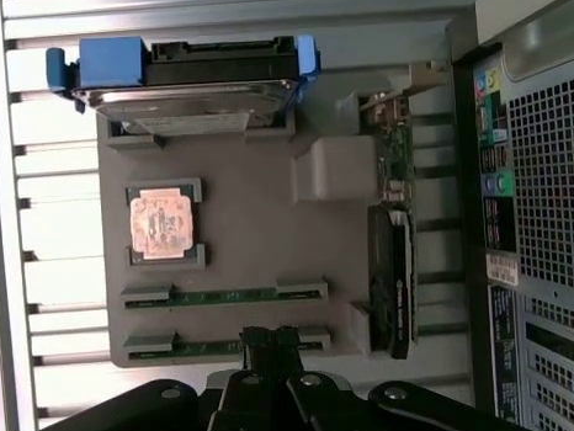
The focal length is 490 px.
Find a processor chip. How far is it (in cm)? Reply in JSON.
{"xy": [160, 212], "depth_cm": 34.2}
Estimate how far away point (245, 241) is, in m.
0.356
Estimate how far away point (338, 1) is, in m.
0.364
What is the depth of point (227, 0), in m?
0.364
